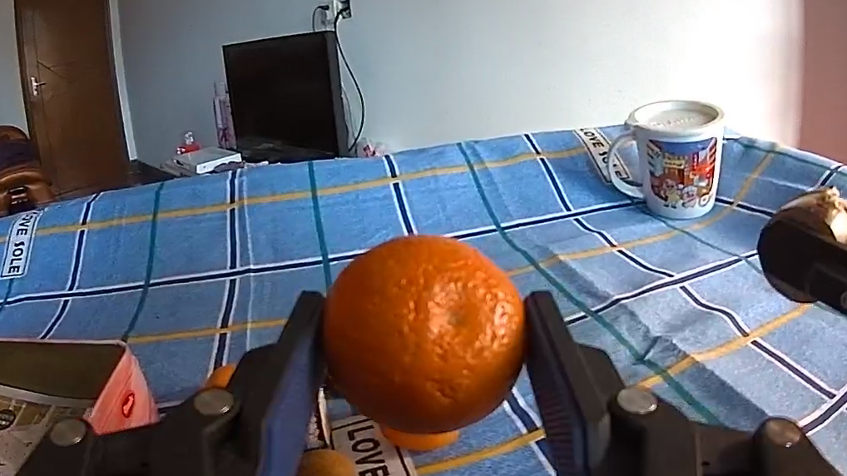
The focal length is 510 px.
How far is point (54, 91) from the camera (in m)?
3.385
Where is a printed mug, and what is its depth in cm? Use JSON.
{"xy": [677, 136], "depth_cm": 41.7}
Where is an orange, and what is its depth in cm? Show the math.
Location: (423, 320)
Endpoints: (324, 335), (523, 335)
Span in the image = 523 − 324 = 199 px
Real span ≈ 4.2 cm
Depth = focal length × real span ÷ span in the image = 510 × 4.2 ÷ 199 = 10.8 cm
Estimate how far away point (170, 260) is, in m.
0.399
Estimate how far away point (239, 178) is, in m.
0.474
